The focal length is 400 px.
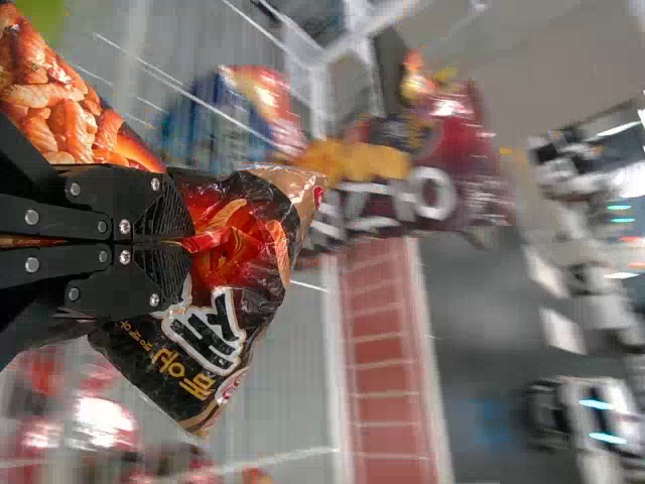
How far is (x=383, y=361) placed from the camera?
392 mm

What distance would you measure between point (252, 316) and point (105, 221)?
0.074m

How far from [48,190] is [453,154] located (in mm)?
324

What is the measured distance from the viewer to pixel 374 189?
1.206 feet

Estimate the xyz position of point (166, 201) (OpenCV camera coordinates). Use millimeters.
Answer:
(-60, -14, 148)

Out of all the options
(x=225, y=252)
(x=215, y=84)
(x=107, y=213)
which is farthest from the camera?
(x=215, y=84)

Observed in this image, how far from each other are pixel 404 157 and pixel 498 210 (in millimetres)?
95

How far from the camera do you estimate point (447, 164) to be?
0.359 m

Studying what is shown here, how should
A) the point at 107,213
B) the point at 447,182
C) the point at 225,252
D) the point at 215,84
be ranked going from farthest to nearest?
the point at 215,84
the point at 447,182
the point at 225,252
the point at 107,213

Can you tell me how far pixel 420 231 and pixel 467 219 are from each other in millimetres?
42

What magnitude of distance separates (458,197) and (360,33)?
1.028 feet

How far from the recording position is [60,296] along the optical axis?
0.358 feet

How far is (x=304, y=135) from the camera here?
532 millimetres

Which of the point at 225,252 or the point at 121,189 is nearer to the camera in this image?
the point at 121,189

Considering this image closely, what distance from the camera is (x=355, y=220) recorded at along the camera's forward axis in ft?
1.219

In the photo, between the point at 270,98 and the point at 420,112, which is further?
the point at 270,98

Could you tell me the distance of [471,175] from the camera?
0.355 meters

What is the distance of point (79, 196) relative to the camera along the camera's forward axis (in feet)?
0.367

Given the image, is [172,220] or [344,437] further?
[344,437]

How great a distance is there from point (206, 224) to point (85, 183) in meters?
0.066

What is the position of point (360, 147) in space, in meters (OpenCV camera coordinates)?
(0.032, -0.089, 0.385)

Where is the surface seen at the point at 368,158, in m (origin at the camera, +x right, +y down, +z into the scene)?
(0.039, -0.077, 0.378)

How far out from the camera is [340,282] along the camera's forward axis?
1.463ft
